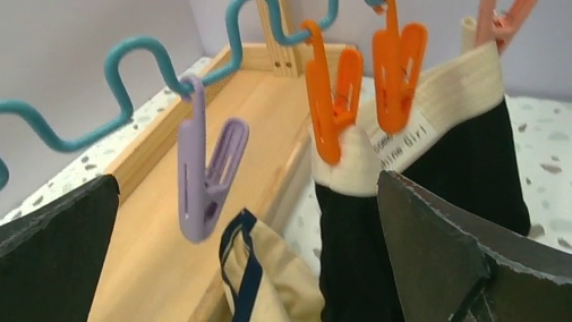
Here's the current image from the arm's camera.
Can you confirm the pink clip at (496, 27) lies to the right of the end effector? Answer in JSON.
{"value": true}
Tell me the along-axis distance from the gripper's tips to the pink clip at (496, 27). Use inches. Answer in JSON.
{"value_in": 5.2}
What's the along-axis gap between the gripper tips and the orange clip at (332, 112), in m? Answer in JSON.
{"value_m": 0.063}
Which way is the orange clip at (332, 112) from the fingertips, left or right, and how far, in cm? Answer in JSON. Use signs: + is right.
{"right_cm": 3.8}
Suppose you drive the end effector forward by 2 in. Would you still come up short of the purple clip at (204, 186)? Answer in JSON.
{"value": false}
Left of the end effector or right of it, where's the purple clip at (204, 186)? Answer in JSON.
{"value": "left"}
